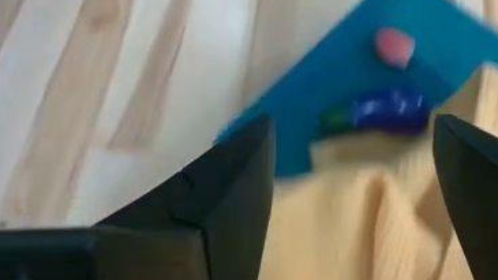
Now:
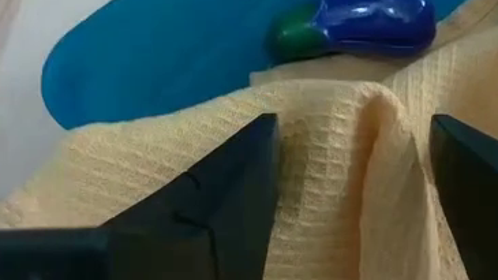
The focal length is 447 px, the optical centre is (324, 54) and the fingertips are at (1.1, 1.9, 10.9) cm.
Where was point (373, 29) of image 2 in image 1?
[385, 120]
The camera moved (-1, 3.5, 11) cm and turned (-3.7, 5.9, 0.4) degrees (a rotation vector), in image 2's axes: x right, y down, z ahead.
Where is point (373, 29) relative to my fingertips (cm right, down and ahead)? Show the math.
Match in image 1: (385, 120)
Lens distortion: small
Corrected for the turn = (385, 120) rotated by (3.7, -5.9, -0.4) degrees = (339, 90)
Parallax in y = 90 - 29 = 61 px
Pixels from centre = 90 - 54 = 36 px
Depth = (focal length · move down - pixels from centre · move ahead) / parallax = (447 · 3.5 - 36 · 11) / 61 = (1564.5 - 396) / 61 = 1168.5 / 61 = 19.2 cm
Right of the camera = (x - centre x) · depth / focal length = (373 - 324) · 19.2 / 447 = 2.1 cm
Down from the camera = (y - centre y) · depth / focal length = (29 - 54) · 19.2 / 447 = -1.1 cm
From the fingertips = (right, down, depth) - fingertips = (2.1, -1.1, 19.2) - (1.1, 1.9, 10.9) = (1.0, -3.0, 8.3) cm
Between the fingers? no
